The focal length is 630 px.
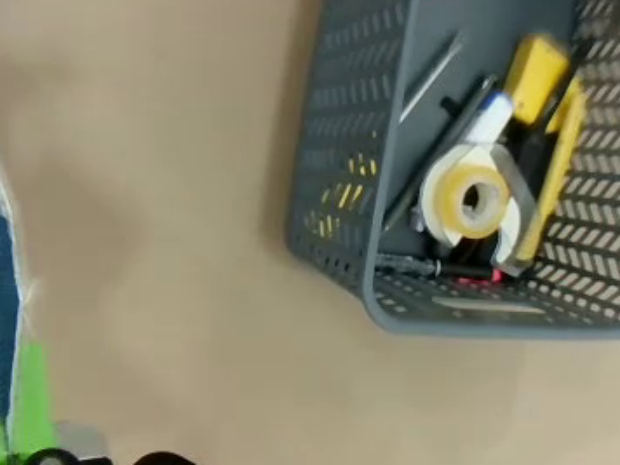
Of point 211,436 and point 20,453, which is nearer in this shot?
point 20,453

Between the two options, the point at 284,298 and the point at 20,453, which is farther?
the point at 284,298

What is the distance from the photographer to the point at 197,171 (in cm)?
38.1

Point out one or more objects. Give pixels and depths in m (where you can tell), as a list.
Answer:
- round roll (469, 199): 0.376 m
- yellow pack (535, 98)

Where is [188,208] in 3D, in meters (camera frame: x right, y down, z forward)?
(-0.075, -0.015, 0.384)

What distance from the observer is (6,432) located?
0.368ft

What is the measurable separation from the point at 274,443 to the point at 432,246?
16.4cm

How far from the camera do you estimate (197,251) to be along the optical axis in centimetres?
38.7

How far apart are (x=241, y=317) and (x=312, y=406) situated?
7.2 centimetres

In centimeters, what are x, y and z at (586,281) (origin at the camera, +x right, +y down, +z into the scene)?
(17.4, 3.1, 37.2)

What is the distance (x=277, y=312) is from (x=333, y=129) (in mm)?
125

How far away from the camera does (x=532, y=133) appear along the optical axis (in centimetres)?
38.0

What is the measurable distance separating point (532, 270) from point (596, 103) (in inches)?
4.67

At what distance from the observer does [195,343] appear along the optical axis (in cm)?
39.4

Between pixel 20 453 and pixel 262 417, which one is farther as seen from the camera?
pixel 262 417

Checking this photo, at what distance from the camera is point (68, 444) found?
0.370 feet

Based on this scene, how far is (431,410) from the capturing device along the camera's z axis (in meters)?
0.380

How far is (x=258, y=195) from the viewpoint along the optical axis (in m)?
0.378
